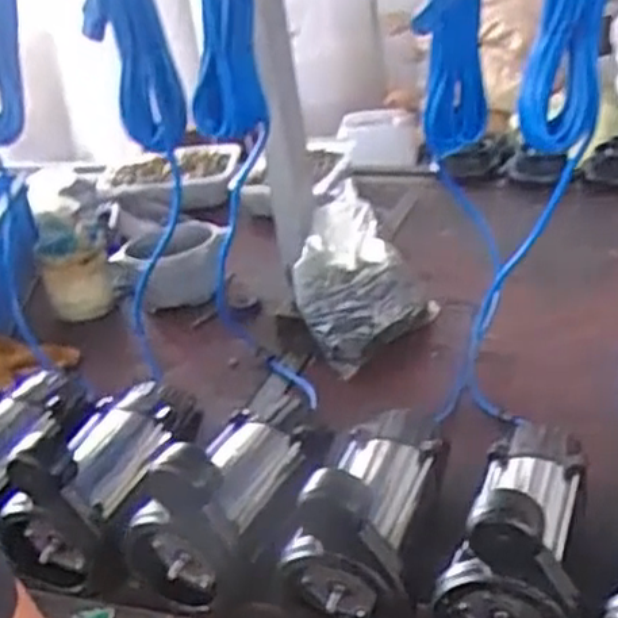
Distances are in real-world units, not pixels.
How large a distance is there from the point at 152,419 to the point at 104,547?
0.16m

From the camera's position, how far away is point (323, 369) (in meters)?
1.14

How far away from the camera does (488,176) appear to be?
1574mm

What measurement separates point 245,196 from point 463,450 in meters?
0.72

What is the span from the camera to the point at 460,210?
1419 millimetres

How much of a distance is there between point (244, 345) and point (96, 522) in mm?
427

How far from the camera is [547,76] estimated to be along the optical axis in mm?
841

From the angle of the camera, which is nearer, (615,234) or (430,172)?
(615,234)

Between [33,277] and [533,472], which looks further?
[33,277]

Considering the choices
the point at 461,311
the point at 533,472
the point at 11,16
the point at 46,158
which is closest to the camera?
the point at 533,472

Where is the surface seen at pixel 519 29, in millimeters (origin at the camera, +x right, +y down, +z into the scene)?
(625, -821, 2751)

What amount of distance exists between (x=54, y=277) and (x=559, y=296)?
0.69 metres

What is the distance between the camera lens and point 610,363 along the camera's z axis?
1.04m

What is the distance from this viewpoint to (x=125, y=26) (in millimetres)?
932

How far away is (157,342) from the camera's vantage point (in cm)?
129.3

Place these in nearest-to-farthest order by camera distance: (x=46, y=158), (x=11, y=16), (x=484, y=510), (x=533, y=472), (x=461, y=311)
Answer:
(x=484, y=510) → (x=533, y=472) → (x=11, y=16) → (x=461, y=311) → (x=46, y=158)

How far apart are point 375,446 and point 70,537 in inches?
11.24

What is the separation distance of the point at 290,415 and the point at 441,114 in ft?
1.08

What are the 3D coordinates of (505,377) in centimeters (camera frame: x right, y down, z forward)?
(23.7, 8.3, 108.5)

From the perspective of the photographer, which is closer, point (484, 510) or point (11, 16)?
point (484, 510)

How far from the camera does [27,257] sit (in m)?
1.28

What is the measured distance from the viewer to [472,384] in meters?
1.08

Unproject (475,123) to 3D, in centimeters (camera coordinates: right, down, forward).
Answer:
(16.6, -18.3, 92.1)
